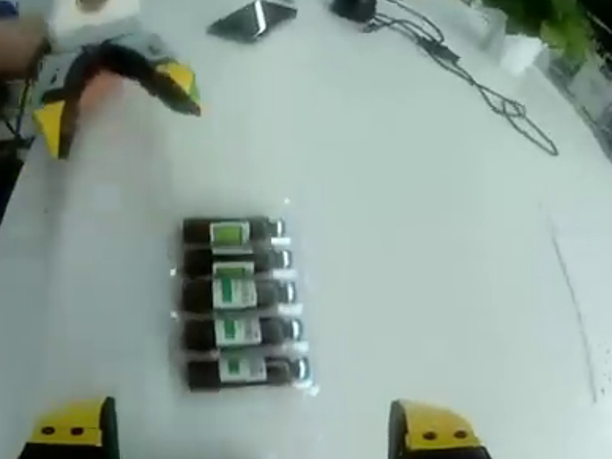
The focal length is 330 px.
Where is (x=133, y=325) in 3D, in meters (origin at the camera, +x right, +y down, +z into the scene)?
(-0.105, 0.059, 0.180)

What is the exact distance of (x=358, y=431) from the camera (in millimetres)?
182

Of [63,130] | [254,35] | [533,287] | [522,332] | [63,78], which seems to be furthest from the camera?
[254,35]

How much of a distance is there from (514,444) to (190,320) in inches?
10.95

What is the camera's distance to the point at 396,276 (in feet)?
0.823

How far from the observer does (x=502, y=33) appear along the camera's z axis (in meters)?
0.632

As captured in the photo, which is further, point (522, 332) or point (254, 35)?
point (254, 35)

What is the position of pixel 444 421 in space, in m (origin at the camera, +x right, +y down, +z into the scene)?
(0.044, 0.057, 0.083)

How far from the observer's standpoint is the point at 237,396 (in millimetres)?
176

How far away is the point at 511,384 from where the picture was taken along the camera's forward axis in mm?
227

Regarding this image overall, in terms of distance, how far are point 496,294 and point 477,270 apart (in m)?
0.030

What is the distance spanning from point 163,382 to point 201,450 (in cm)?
4.6

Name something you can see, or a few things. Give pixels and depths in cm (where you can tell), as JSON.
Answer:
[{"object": "table", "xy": [450, 204], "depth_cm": 31.5}, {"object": "black cable", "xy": [439, 51]}]

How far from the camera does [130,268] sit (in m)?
0.199

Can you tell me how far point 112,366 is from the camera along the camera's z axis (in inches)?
6.40

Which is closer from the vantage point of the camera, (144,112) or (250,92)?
(144,112)

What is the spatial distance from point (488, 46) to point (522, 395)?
32.81 inches

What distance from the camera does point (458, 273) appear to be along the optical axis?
0.270 m
